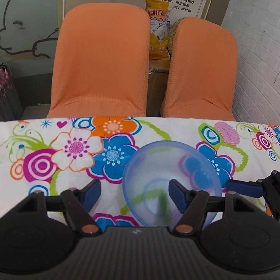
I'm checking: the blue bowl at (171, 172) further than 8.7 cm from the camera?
yep
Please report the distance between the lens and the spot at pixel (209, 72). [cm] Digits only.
63.0
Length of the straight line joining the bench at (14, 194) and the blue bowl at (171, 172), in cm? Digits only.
18.4
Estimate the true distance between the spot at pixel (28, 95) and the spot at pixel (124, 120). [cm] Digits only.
133.4
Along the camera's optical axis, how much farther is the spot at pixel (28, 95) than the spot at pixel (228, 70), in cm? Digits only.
47.2
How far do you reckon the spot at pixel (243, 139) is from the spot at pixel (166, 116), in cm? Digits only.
42.4
